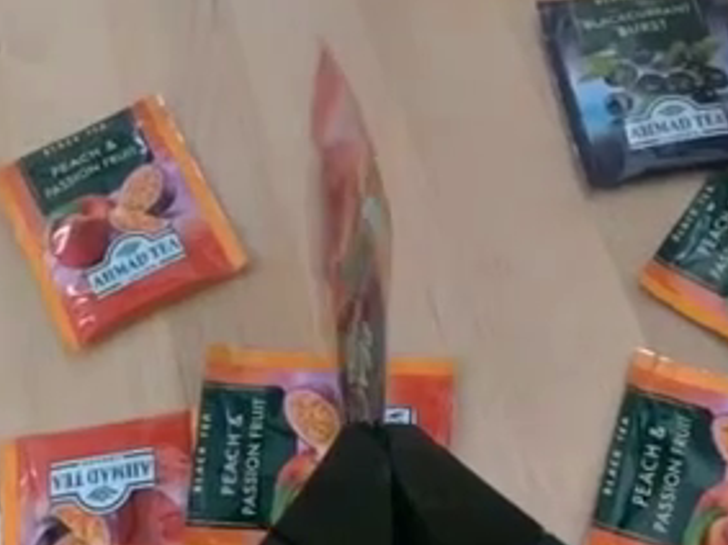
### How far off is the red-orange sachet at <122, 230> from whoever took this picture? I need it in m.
0.279 metres

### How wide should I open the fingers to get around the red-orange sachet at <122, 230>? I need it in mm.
63 millimetres

